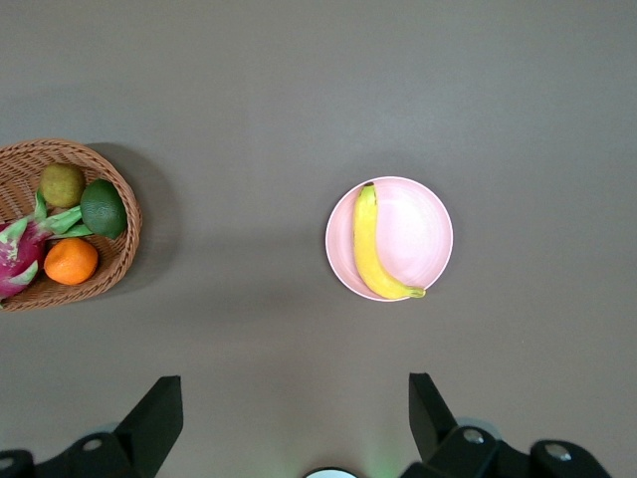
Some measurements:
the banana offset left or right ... right: 99 mm
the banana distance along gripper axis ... 434 mm
